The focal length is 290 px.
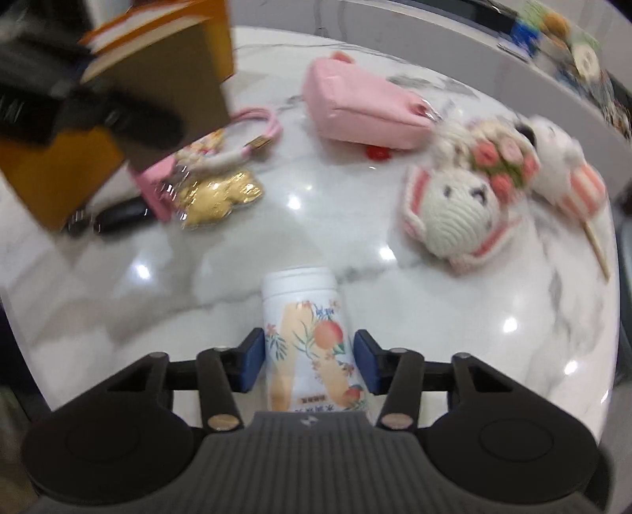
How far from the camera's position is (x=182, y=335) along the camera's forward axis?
0.168m

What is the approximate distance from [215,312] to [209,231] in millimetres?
61

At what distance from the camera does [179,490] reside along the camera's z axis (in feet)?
0.116

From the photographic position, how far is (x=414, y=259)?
0.629 feet

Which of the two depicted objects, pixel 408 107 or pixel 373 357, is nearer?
pixel 373 357

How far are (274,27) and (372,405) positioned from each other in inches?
66.51

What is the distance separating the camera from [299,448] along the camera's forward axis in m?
0.047

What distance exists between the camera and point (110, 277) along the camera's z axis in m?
0.185

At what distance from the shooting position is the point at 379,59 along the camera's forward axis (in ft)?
1.124

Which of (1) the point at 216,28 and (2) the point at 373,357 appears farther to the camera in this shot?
(1) the point at 216,28

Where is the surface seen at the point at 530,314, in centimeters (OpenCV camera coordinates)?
(16.3, 3.5, 17.1)

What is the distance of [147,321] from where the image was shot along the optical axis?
6.74 inches

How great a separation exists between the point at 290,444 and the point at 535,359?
0.198 m

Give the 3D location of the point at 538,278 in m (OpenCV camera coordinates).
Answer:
(0.183, 0.010, 0.184)

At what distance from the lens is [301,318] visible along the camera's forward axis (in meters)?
0.131

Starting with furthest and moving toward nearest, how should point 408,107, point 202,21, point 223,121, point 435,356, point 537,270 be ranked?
point 408,107, point 537,270, point 435,356, point 223,121, point 202,21

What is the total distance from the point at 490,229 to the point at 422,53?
3.997 ft

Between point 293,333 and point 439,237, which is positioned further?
point 439,237

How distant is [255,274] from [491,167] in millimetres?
169

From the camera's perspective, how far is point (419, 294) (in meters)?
0.180

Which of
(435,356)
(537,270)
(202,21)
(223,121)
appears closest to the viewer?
(202,21)

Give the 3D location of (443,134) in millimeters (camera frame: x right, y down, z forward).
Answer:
(94, -92, 177)

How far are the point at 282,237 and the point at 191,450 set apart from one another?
6.43 inches
